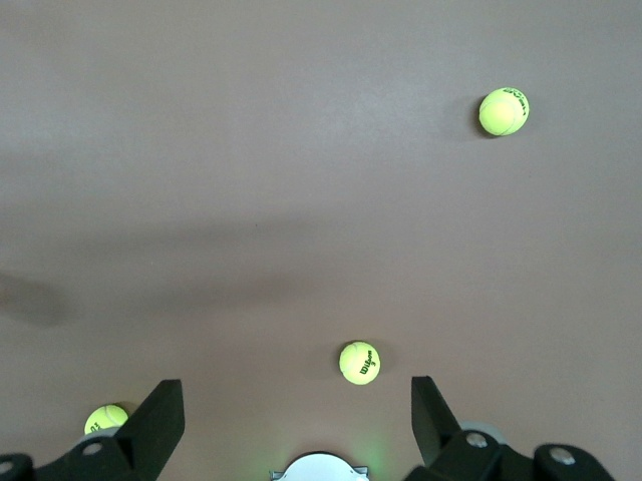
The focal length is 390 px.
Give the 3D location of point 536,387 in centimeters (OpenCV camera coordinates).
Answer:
(38.5, 26.3, 69.6)

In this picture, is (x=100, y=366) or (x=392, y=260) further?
(x=100, y=366)

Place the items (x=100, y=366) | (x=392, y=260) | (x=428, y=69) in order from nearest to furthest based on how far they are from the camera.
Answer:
(x=428, y=69) < (x=392, y=260) < (x=100, y=366)

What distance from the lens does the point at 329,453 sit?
0.729 metres

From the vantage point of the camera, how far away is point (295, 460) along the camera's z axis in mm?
733

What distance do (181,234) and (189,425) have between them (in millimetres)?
363

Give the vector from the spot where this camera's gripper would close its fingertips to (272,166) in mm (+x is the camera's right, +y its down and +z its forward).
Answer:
(-70, -179, 452)

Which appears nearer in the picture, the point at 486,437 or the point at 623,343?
the point at 486,437

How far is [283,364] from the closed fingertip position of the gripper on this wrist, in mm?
553

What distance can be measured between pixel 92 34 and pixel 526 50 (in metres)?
0.648

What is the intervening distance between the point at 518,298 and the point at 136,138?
67.9 cm

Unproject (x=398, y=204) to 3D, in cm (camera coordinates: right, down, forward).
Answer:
(12.2, -6.0, 62.7)

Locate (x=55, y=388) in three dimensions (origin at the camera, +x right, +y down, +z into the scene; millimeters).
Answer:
(-490, 268, 704)

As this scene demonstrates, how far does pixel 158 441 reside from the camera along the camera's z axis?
128 mm

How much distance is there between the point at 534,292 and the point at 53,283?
0.822 metres

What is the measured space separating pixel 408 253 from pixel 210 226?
0.330m

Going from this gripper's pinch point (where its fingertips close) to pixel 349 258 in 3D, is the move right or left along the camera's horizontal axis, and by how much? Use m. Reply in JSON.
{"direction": "right", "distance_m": 0.054}

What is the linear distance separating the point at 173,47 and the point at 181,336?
1.542 feet

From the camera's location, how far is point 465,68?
58.1 centimetres

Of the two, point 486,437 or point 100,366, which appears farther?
point 100,366

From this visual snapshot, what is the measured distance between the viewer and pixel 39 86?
0.591 m

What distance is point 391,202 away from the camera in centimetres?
62.6

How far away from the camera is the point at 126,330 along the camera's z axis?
2.226ft

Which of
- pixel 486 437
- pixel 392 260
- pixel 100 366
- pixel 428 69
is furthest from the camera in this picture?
pixel 100 366

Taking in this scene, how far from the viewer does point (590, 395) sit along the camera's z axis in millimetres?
699

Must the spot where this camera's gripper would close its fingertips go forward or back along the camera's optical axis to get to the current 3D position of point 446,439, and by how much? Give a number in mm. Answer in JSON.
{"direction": "back", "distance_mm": 50}

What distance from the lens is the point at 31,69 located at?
0.586 metres
